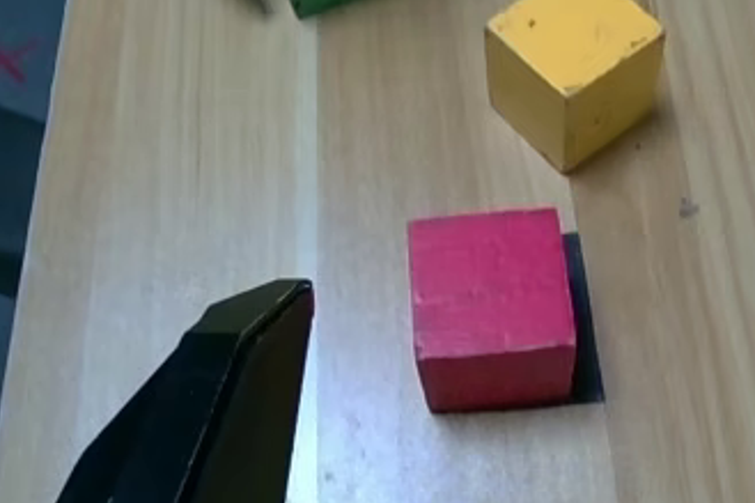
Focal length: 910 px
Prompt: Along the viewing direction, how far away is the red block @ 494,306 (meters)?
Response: roughly 0.227m

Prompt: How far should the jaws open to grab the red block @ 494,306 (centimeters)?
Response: roughly 4.0cm

